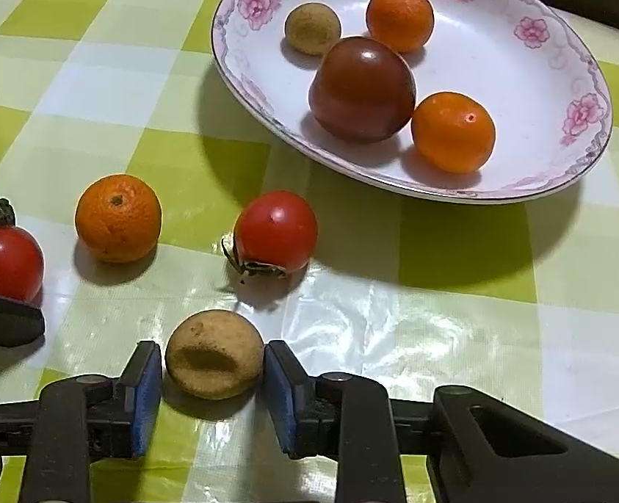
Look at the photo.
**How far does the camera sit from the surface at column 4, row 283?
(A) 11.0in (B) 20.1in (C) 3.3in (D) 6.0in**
D

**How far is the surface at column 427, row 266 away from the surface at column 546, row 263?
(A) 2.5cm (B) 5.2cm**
B

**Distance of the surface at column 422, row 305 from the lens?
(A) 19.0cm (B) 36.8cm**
A

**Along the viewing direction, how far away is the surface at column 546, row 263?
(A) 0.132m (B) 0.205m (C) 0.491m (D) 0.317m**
B

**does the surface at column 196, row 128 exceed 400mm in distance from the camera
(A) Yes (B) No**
B

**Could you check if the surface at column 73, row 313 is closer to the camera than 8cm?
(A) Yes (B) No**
B

